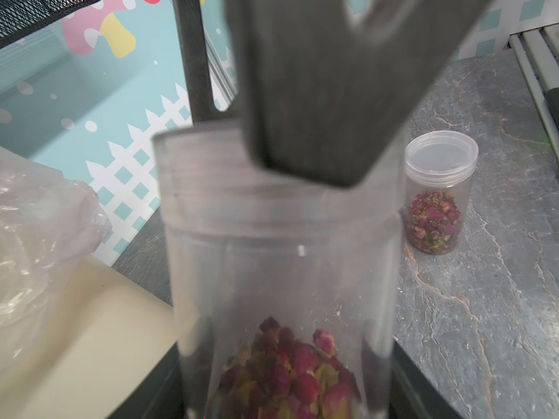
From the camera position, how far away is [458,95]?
0.403 meters

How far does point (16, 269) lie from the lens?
0.113 metres

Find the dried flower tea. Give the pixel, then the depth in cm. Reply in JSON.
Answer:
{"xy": [286, 377], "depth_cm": 5.9}

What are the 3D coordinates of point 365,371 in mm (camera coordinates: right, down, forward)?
(25, 43, 67)

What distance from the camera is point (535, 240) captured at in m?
0.231

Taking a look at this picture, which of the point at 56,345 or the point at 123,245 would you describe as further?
the point at 123,245

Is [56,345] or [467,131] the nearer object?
[56,345]

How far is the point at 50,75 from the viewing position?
1.482 feet

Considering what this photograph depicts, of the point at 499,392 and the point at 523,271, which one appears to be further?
the point at 523,271

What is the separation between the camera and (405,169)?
0.700 ft

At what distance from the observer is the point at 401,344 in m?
0.226

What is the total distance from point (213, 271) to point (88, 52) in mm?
664

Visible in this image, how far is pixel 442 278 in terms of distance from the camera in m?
0.246

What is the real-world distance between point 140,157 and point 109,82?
0.532 feet

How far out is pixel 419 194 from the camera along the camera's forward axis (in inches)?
8.48

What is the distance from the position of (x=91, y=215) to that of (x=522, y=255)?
14.45 inches

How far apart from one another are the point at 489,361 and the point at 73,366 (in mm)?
312

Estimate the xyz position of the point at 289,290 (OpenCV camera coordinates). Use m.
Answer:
(0.003, 0.020, 0.061)
